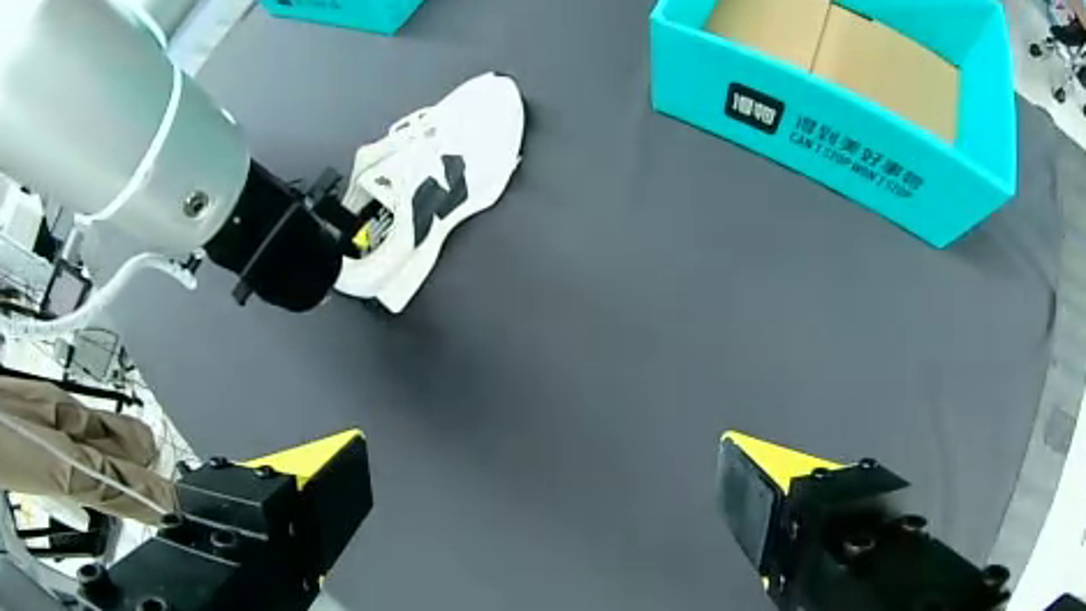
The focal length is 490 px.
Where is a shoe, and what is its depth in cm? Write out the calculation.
Pixel: (445, 163)
Edges: (376, 143), (464, 219)
Span in the image = sqrt((464 - 376)**2 + (219 - 143)**2) = 116 px
Actual span ~ 12.0 cm
Distance from the camera = focal length * actual span / span in the image = 490 * 12.0 / 116 = 50.7 cm
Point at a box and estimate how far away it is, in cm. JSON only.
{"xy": [820, 47], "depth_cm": 49.5}
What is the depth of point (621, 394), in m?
0.431
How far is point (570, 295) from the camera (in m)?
0.469
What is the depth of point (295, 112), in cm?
63.6
